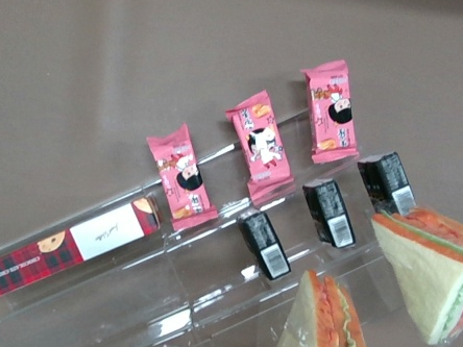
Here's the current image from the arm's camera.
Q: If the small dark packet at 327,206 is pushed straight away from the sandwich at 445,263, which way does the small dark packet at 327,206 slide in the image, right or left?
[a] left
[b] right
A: [a] left
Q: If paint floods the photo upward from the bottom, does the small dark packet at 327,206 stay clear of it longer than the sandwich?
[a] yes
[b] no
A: [a] yes
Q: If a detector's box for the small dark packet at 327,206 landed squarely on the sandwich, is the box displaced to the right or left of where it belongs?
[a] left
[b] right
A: [b] right
